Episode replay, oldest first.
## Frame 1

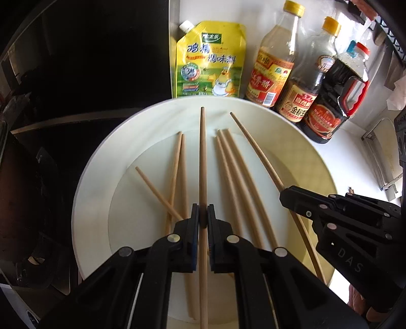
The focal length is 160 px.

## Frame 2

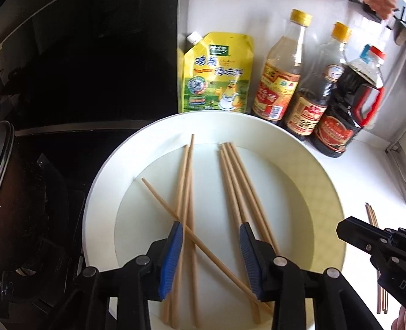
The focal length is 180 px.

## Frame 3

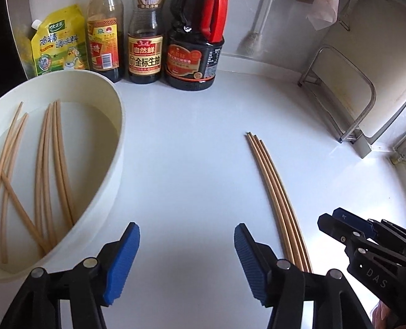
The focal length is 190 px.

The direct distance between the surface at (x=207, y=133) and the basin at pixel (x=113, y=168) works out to 0.179 m.
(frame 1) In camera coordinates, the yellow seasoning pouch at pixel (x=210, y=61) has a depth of 0.235 m.
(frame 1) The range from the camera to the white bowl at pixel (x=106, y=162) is 0.150 m.
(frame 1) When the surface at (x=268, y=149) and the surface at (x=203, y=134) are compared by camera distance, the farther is the surface at (x=268, y=149).
